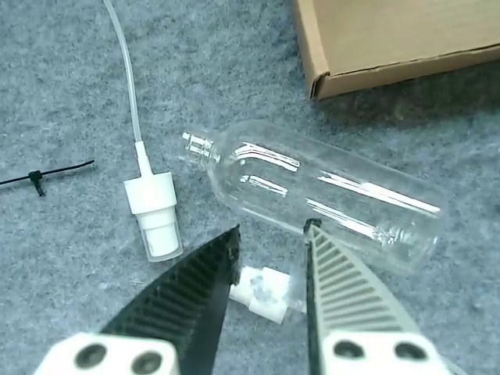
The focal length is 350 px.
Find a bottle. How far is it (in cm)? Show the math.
Pixel: (280, 176)
Edges: (183, 137), (436, 238)
Apparent size = √((436 − 183)² + (238 − 137)²) = 272 px
Actual size ≈ 13.2 cm
Depth = focal length × actual size ÷ apparent size = 350 × 13.2 ÷ 272 = 17.0 cm
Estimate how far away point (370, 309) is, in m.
0.09
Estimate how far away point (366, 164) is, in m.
0.17
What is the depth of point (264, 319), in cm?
18.0
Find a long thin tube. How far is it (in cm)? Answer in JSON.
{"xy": [127, 69], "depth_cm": 18.0}
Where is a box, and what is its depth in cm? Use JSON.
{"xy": [358, 44], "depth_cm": 16.4}
